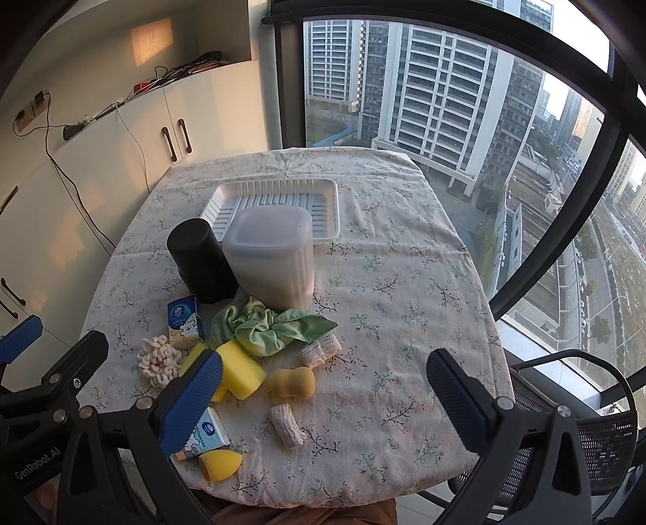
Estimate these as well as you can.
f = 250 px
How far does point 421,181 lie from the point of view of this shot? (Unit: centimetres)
57.7 centimetres

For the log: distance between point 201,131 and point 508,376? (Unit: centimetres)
103.4 centimetres

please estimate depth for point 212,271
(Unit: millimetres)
328 millimetres

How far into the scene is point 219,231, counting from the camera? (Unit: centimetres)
46.0 centimetres

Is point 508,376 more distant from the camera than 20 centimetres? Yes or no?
yes

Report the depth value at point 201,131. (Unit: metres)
0.657 metres

